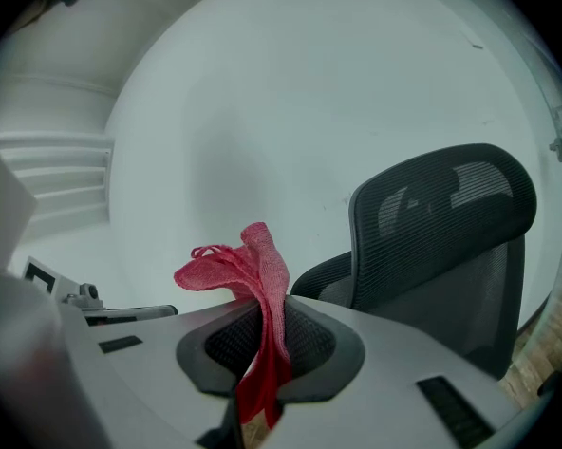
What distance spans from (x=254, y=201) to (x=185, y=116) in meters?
0.39

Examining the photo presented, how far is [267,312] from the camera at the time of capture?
0.298 feet

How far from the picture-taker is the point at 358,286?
0.401 feet

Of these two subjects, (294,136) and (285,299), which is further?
(294,136)

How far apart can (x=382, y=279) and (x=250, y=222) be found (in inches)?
11.33

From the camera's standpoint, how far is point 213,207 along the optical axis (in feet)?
1.22

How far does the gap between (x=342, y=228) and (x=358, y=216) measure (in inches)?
6.30

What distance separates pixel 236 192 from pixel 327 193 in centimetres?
21.5

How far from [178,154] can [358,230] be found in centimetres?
53.3

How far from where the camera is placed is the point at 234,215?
355 millimetres

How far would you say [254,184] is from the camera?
1.066 feet

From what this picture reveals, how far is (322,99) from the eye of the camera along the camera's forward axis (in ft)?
0.81

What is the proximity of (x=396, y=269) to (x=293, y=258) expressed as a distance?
8.53 inches

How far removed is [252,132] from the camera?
30.5 cm

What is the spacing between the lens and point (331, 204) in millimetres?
281

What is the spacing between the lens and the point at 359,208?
0.13 meters

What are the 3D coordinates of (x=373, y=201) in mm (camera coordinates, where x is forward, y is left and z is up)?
(137, -98, 24)

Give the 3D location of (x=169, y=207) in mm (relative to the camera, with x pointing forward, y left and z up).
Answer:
(431, 396, 62)

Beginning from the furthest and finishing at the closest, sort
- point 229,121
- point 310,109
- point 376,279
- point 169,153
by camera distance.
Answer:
point 169,153, point 229,121, point 310,109, point 376,279

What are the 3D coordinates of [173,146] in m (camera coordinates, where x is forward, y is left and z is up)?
(0.383, 0.365, 0.267)

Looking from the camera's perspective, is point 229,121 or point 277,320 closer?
point 277,320

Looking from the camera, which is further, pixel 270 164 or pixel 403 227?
pixel 270 164

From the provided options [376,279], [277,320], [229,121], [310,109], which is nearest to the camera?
[277,320]
